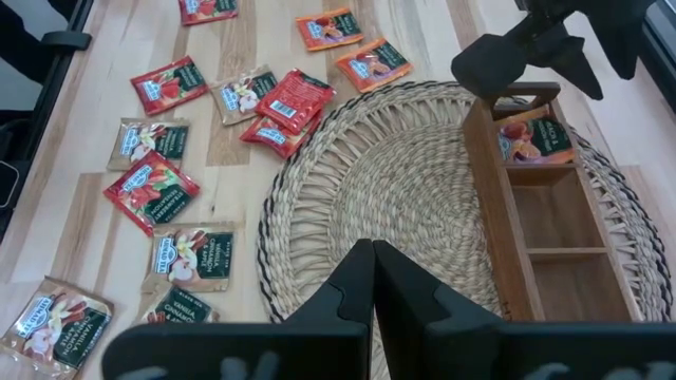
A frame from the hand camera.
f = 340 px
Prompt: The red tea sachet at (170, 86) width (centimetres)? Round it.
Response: 7 centimetres

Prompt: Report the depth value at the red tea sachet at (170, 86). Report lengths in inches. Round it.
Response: The red tea sachet at (170, 86) sits about 16 inches away.

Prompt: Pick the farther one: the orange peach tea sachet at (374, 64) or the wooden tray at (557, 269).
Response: My answer is the orange peach tea sachet.

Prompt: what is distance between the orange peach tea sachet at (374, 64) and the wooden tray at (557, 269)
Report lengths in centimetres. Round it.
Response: I'd say 30 centimetres.

